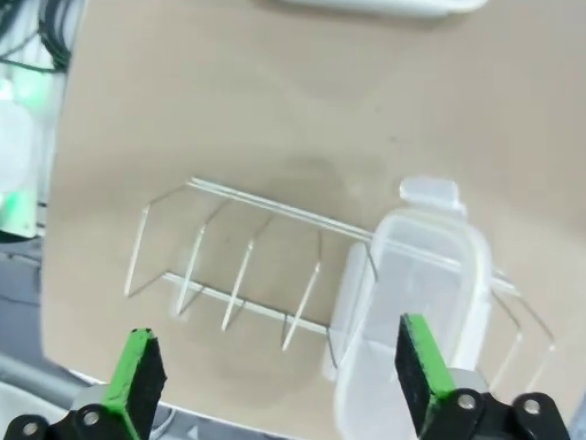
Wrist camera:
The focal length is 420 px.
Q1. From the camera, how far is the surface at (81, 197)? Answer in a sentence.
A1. The camera is separated from the surface at (81, 197) by 35.1 centimeters.

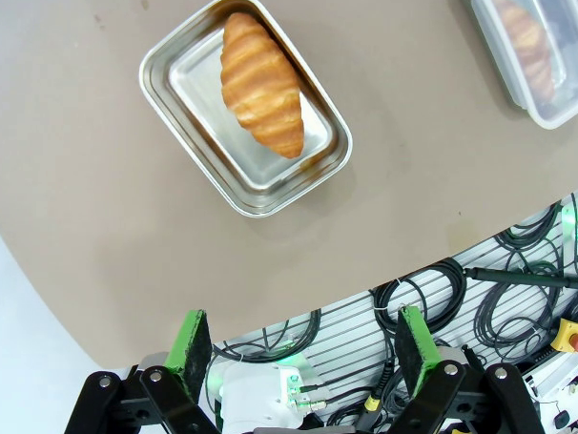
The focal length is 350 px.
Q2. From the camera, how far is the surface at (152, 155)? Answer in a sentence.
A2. The camera is separated from the surface at (152, 155) by 35.0 centimeters.

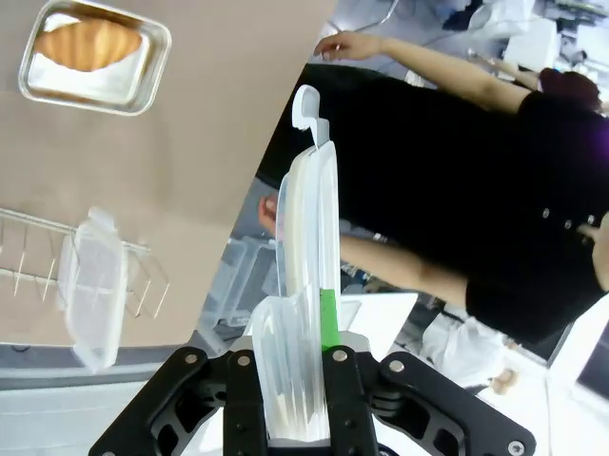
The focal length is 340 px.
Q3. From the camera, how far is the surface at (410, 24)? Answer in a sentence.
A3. The camera is separated from the surface at (410, 24) by 219.0 centimeters.

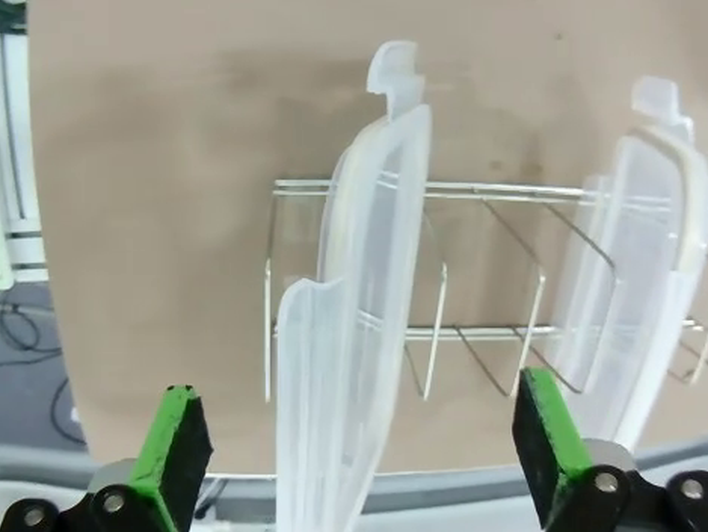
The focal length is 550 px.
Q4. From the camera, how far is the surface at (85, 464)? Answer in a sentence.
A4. The camera is separated from the surface at (85, 464) by 141.7 centimeters.

